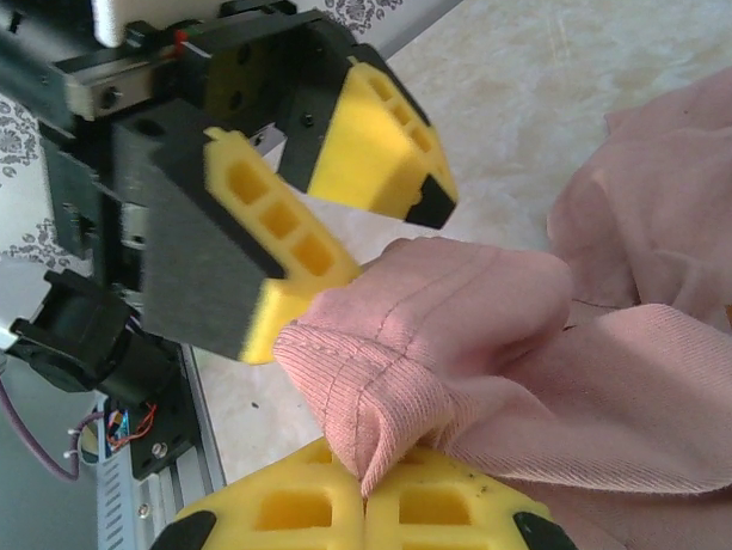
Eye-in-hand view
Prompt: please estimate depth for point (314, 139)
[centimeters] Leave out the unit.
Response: 18.4

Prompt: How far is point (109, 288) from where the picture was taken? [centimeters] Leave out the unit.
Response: 14.1

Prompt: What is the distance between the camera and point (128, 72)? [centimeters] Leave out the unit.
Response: 11.7

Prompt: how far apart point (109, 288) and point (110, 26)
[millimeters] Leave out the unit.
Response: 73

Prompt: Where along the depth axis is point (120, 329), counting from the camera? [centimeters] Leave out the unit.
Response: 41.1

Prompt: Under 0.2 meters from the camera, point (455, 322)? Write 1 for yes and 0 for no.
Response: 1

